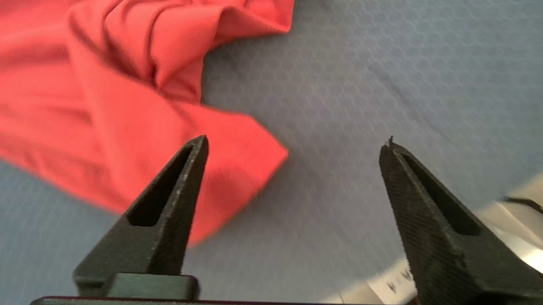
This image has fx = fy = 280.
Range to the spot at pixel (71, 264)? (Unit: cm) No need to be exact. Digits only. -> 17
Range to the spot at pixel (137, 130)? (Unit: cm) No need to be exact. Digits only. -> 16
Range to the spot at pixel (58, 259)? (Unit: cm) No need to be exact. Digits only. -> 17
